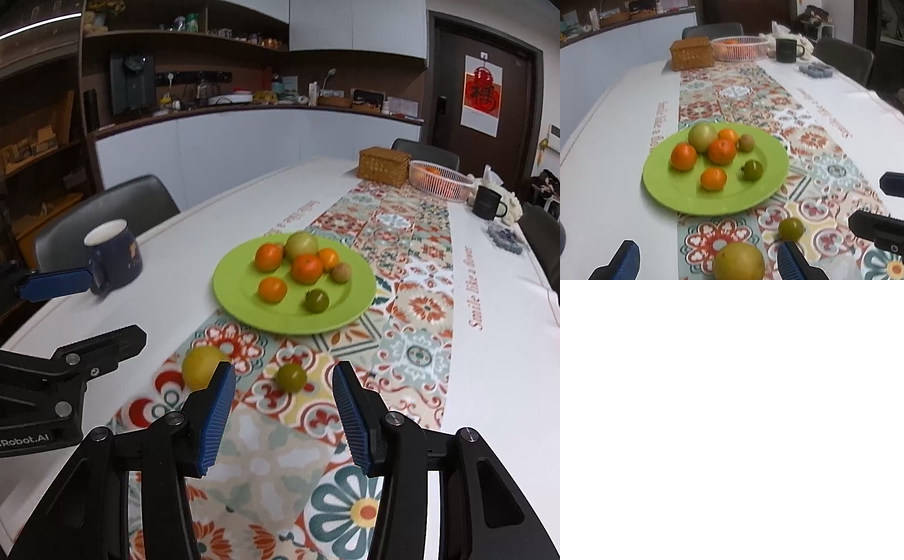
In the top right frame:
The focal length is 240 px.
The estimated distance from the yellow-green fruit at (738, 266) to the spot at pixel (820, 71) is 28 in.
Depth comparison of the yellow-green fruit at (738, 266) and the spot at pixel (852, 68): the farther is the spot at pixel (852, 68).
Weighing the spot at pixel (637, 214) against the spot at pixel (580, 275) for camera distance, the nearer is the spot at pixel (580, 275).
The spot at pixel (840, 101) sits 23 in from the camera.
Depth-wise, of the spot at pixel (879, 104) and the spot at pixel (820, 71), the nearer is the spot at pixel (879, 104).
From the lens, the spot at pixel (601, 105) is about 27 in away.
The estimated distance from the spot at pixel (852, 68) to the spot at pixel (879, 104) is 10 in.
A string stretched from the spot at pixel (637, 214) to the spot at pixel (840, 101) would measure 22 in.
